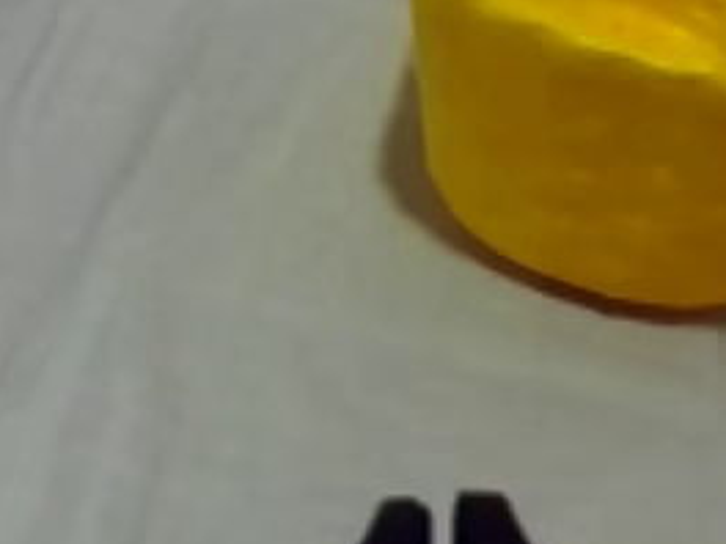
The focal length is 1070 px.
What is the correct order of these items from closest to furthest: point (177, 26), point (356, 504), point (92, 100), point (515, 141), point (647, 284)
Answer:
1. point (356, 504)
2. point (515, 141)
3. point (647, 284)
4. point (92, 100)
5. point (177, 26)

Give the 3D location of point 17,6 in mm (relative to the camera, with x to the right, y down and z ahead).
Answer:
(-150, -115, 435)

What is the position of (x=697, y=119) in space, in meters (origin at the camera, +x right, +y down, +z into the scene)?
(0.092, -0.043, 0.286)

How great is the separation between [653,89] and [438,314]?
0.105 metres

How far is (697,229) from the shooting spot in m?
0.321

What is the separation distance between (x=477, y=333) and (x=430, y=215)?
5.5 cm

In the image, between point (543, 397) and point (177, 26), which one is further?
point (177, 26)

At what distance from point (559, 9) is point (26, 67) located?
0.781ft

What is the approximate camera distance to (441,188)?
366 mm

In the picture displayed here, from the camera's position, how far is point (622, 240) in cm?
33.2

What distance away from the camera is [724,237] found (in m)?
0.323

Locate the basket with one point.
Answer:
(672, 59)

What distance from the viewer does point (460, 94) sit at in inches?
12.59

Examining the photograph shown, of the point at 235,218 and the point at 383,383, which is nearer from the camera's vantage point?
the point at 383,383

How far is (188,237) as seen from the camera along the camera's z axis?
0.356m

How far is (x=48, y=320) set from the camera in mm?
324

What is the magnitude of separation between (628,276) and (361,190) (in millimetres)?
100

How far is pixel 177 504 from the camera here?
286 millimetres
